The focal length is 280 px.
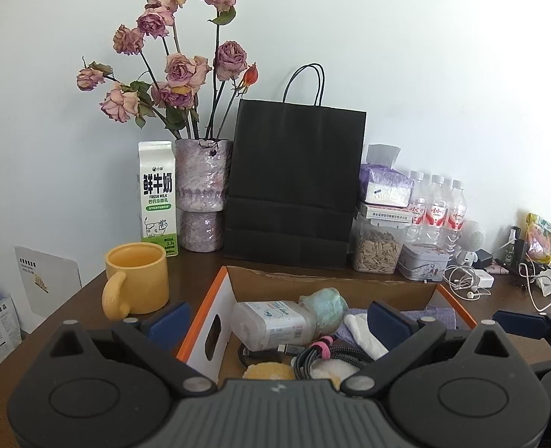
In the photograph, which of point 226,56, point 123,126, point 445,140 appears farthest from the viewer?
point 123,126

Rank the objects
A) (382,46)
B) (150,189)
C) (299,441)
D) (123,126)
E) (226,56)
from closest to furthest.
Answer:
(299,441) < (226,56) < (150,189) < (382,46) < (123,126)

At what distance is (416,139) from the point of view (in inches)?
23.23

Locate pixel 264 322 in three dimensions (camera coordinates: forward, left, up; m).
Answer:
(0.281, 0.012, -0.103)

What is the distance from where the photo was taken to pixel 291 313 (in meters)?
0.315

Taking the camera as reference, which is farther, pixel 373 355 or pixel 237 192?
pixel 237 192

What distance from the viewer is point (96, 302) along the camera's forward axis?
14.04 inches

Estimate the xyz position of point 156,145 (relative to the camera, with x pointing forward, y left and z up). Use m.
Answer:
(0.499, 0.233, 0.155)

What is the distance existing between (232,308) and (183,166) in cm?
30.6

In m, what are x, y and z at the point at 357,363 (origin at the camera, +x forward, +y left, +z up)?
(0.234, -0.079, -0.133)

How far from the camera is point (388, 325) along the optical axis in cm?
10.7

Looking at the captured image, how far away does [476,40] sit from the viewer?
0.491 meters

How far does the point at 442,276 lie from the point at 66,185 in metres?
1.070

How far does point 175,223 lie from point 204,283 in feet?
0.493

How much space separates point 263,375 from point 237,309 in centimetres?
11.0

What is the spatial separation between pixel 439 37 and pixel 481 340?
77.4cm

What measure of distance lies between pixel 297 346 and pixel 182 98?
1.377 ft

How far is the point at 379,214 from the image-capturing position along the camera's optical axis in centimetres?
49.5

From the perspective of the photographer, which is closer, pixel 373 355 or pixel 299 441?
pixel 299 441

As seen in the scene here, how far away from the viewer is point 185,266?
0.518 metres

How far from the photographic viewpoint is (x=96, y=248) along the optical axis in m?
0.731

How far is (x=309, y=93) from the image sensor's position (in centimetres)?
57.9

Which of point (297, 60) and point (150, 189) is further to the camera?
point (297, 60)
